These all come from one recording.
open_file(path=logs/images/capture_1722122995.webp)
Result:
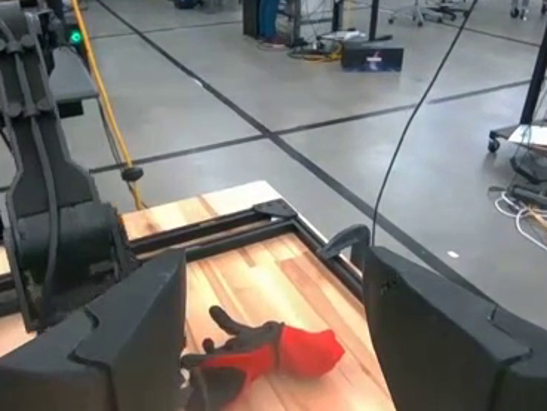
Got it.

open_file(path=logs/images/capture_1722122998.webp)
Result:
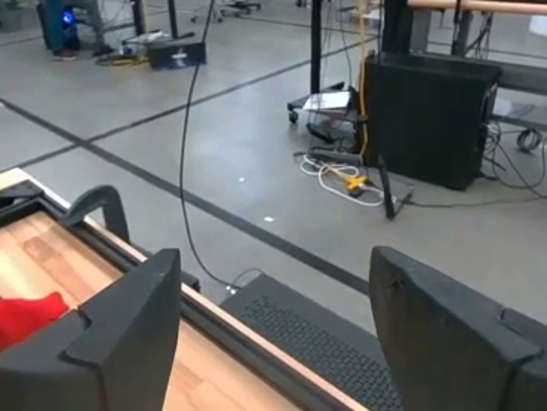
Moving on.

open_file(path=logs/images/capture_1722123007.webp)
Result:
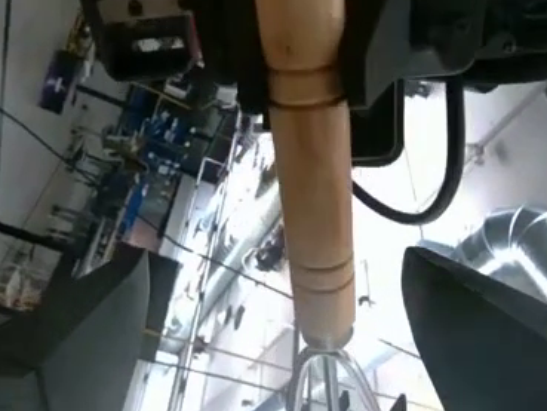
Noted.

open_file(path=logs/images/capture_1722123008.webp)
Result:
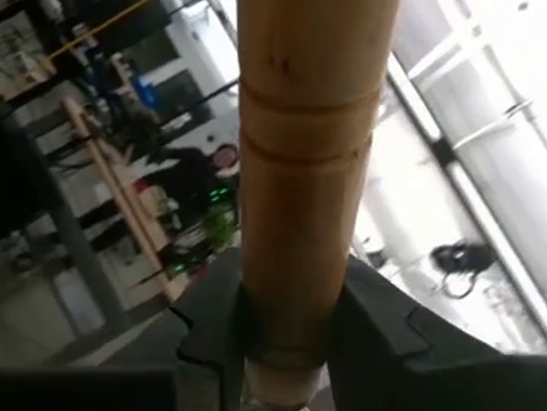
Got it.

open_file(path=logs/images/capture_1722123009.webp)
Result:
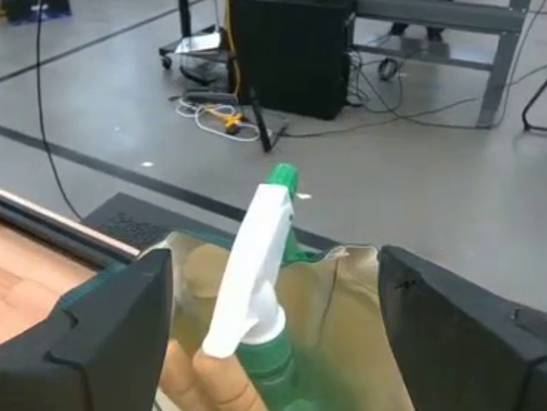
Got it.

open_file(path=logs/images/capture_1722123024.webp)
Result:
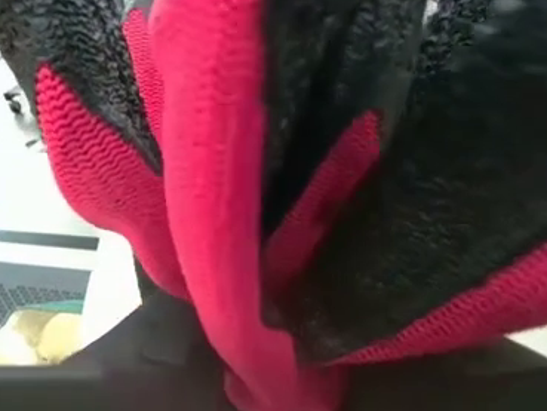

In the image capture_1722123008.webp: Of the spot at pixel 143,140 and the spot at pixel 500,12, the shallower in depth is the spot at pixel 500,12.
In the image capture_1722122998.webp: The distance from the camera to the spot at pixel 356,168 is 9 feet.
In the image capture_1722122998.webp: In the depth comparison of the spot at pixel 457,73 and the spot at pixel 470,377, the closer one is the spot at pixel 470,377.
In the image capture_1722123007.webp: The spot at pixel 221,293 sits 17 feet from the camera.
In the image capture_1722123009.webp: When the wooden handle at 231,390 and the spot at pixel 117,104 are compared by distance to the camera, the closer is the wooden handle at 231,390.
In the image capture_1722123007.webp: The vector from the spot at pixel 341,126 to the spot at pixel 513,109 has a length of 12 feet.
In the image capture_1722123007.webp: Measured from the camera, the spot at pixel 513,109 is 11 feet away.
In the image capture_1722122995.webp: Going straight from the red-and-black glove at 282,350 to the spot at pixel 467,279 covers 6 feet.
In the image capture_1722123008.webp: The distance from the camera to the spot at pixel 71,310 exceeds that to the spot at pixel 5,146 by 2 feet.
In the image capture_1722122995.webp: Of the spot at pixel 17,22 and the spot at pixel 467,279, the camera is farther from the spot at pixel 467,279.
